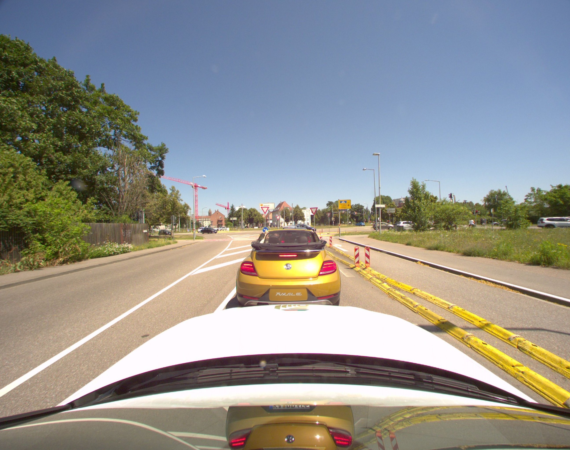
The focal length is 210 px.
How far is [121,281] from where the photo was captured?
257 inches

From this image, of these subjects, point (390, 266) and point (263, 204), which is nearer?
point (390, 266)

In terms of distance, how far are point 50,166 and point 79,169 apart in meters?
1.77

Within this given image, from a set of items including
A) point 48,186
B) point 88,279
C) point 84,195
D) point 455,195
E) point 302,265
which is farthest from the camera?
point 455,195

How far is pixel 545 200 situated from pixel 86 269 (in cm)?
7234

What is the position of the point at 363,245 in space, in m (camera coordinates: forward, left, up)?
(14.59, -5.08, -1.44)

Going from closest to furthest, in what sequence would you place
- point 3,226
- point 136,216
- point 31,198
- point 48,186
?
point 3,226 → point 31,198 → point 48,186 → point 136,216

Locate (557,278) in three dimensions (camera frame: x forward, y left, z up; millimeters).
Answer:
(4999, -6290, -1277)

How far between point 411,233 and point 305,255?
18.7 meters

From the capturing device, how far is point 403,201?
24.7 meters

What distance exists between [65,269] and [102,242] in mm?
5348

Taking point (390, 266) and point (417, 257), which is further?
point (417, 257)

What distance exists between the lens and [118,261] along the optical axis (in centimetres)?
1114

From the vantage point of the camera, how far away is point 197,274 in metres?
7.03

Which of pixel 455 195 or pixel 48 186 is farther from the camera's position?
pixel 455 195

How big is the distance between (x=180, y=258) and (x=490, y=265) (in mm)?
12903

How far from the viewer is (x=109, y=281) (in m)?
6.67

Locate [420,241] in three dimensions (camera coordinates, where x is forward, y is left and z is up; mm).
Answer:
(12382, -7638, -1008)

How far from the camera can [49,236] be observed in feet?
32.6

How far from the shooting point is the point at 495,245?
28.3 feet

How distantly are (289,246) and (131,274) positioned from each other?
679 centimetres

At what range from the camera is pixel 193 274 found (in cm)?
694

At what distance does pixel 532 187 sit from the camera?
4720 centimetres
